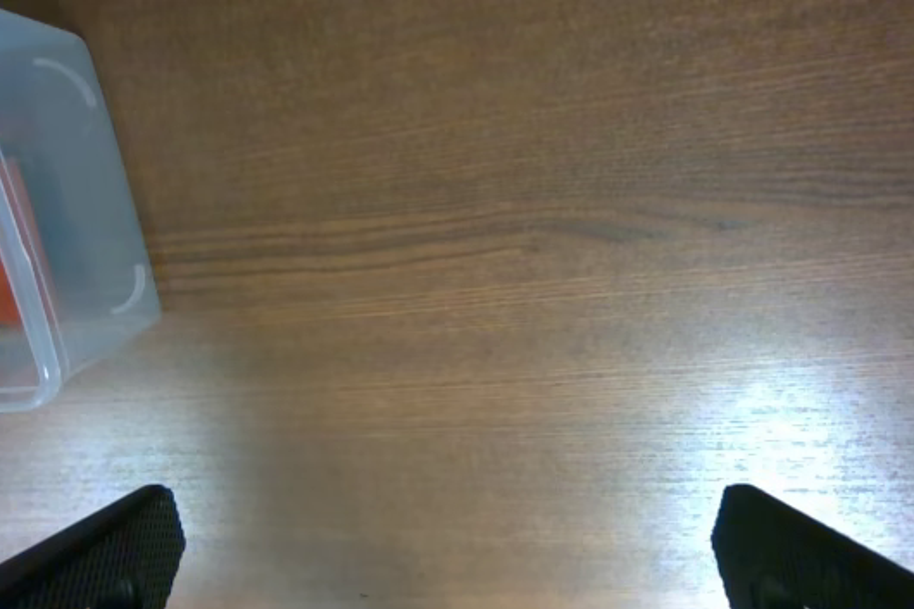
Operator: left/right distance from the fingertips to the container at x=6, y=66
Robot: Left 19.2 centimetres
Operator: Distance the end effector must still advance to draw level with the container?
Robot: About 19.3 centimetres
Operator: Vertical misalignment, gripper frame, to the container: how much and which way?
Robot: Up 6.7 centimetres
